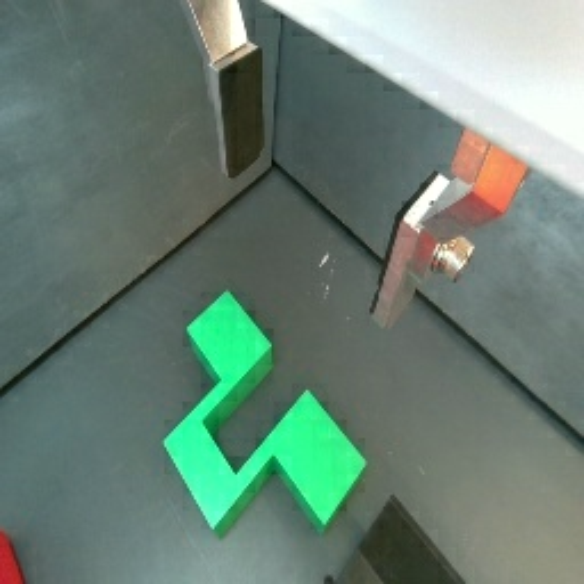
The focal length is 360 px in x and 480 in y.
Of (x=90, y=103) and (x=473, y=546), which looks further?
(x=90, y=103)

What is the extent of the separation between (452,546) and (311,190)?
29.3 cm

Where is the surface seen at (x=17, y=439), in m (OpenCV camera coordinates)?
(-0.222, 0.090, 0.293)

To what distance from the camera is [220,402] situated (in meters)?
0.277

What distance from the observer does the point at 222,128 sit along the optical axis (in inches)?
6.18

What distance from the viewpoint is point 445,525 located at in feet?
0.862

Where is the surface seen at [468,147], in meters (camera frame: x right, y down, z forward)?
(0.050, -0.030, 0.096)

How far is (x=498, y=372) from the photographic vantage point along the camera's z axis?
31.8 cm

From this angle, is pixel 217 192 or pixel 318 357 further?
pixel 217 192

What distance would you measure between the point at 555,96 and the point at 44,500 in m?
0.344

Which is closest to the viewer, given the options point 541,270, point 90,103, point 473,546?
point 473,546

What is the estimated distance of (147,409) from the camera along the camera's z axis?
304mm

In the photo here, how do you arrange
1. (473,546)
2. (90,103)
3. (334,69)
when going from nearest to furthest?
(473,546)
(90,103)
(334,69)

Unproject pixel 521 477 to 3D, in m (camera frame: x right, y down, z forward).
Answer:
(0.186, 0.108, 0.278)

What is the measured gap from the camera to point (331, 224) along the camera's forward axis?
40.1cm

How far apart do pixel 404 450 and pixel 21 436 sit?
31.6cm

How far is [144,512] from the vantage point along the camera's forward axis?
0.268 metres

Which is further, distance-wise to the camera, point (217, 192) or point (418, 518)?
point (217, 192)

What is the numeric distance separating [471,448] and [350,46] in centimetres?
28.5

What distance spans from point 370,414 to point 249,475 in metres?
0.112

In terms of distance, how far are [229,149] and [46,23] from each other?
0.259m

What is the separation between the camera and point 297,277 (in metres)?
0.368

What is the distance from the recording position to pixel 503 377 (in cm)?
31.6
